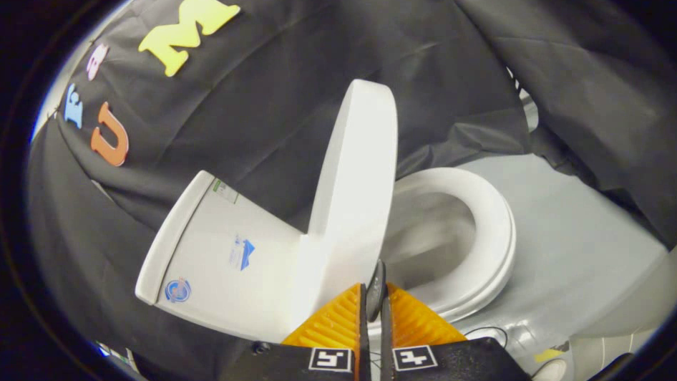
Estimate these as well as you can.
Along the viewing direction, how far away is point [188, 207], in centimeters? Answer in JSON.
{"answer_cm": 40.9}
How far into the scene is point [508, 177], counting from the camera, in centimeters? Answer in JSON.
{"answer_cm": 70.7}
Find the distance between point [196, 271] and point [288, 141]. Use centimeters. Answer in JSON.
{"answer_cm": 75.3}
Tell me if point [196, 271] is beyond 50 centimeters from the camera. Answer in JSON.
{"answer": false}
